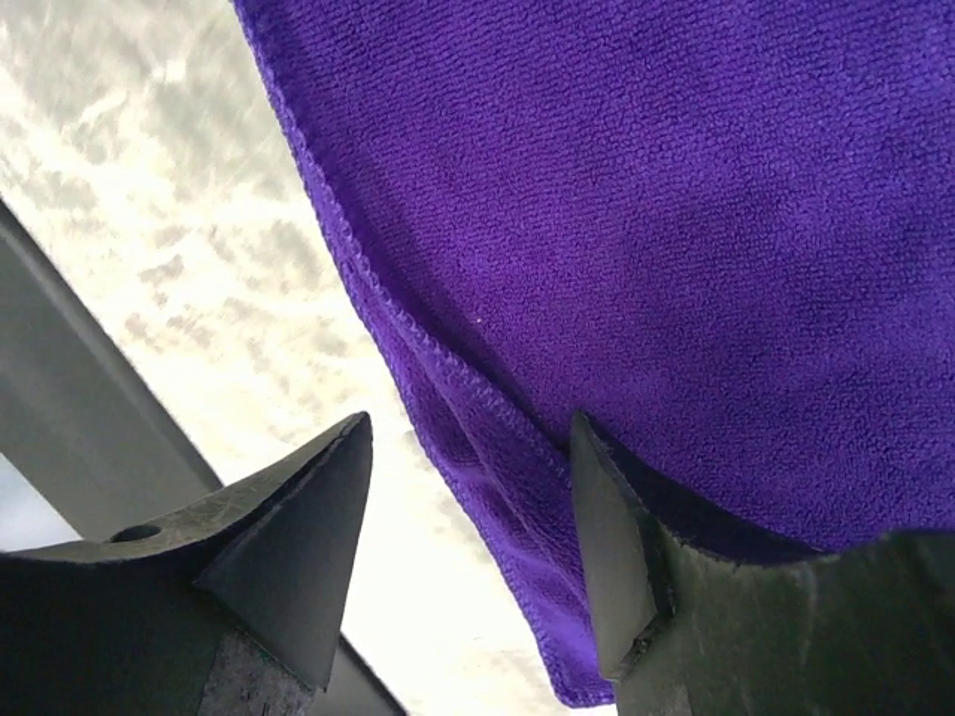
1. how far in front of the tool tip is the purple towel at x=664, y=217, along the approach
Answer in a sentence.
The axial distance from the jaws to the purple towel is 0.4 in.
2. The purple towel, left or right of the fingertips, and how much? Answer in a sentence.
The side offset from the fingertips to the purple towel works out to 1.5 in right.
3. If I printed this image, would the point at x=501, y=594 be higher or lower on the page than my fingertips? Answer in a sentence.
In the image, the point at x=501, y=594 appears lower than the fingertips.
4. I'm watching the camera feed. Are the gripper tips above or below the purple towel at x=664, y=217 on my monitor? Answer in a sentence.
The gripper tips appear below the purple towel at x=664, y=217 in the picture.
